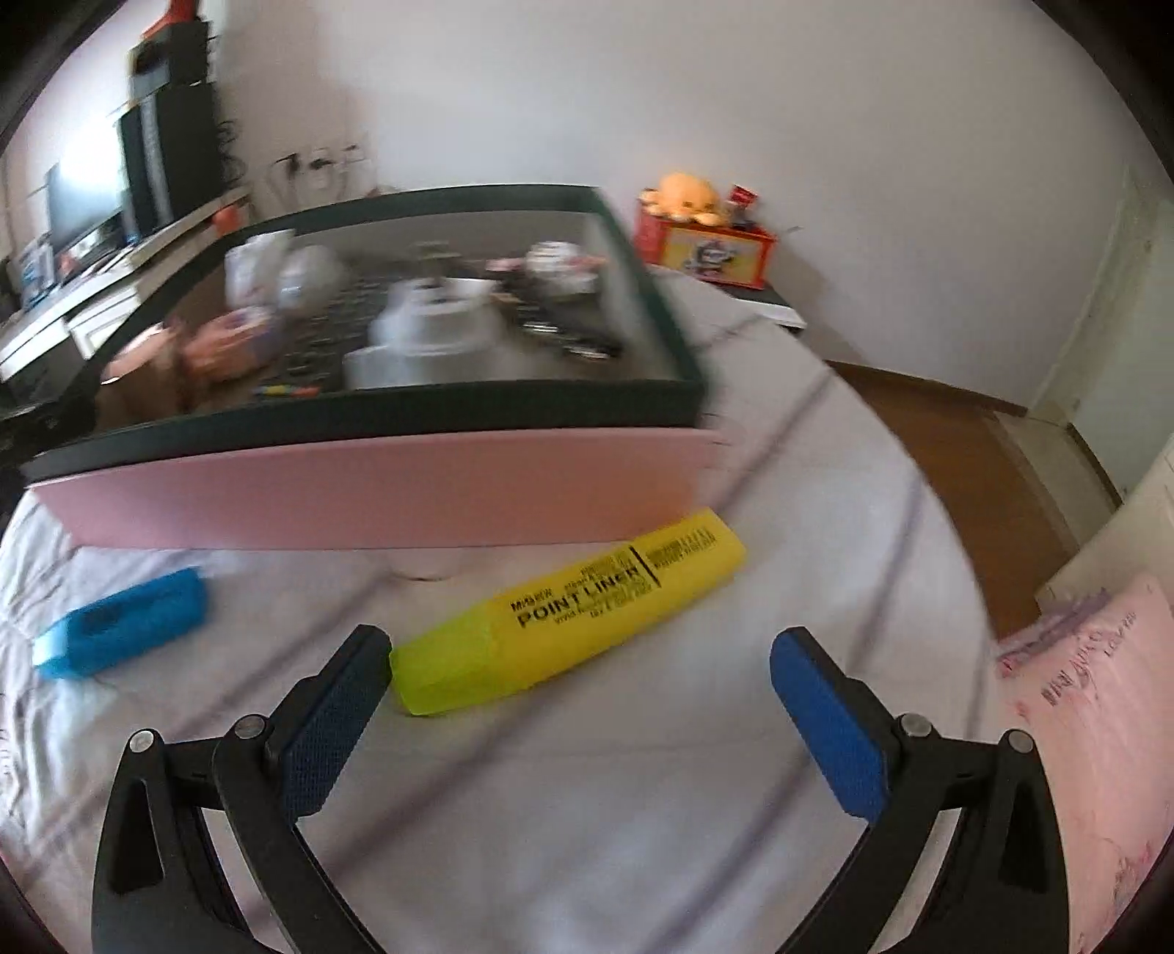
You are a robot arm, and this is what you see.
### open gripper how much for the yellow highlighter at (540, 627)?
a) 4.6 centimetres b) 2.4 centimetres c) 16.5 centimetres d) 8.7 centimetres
b)

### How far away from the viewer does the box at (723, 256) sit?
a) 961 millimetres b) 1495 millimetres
a)

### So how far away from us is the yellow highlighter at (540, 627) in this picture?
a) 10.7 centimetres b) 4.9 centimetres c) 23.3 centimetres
a)

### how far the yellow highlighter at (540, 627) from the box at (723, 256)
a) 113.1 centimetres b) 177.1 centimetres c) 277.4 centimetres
a)

